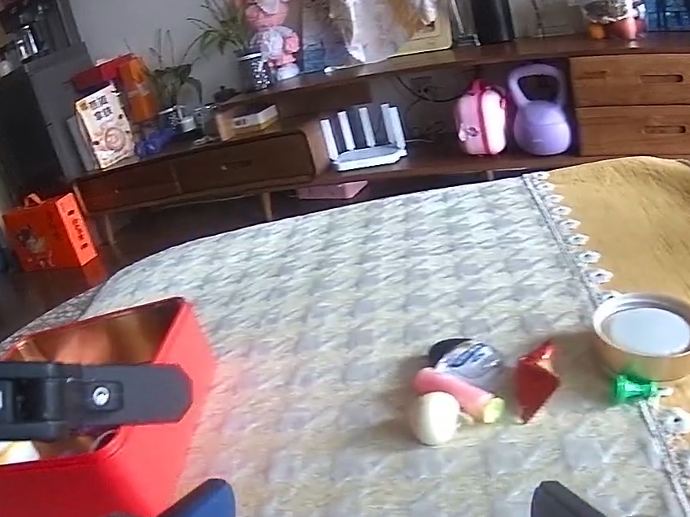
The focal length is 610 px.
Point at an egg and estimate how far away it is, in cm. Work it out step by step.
Position in the image: (436, 412)
Edge pixels: (434, 392), (434, 445)
Apparent size = 445 - 392 = 53 px
True size ≈ 3.0 cm
Distance from the camera = focal length × true size / apparent size = 610 × 3.0 / 53 = 34.5 cm
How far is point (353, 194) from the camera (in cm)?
213.9
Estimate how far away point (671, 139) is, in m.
1.462
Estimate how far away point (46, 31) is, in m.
2.085
